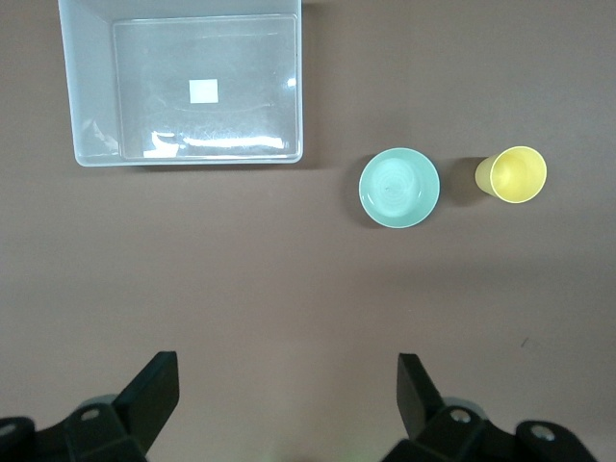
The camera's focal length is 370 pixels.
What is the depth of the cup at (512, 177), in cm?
55.5
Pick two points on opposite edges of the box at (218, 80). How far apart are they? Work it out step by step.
True span ~ 32.8 cm
Edge pixels: (68, 83), (300, 79)
Apparent span = sqrt((300 - 68)**2 + (83 - 79)**2) = 232 px
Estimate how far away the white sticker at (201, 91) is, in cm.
59.5
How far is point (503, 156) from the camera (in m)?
0.55
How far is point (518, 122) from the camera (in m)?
0.57
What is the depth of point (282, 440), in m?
0.68
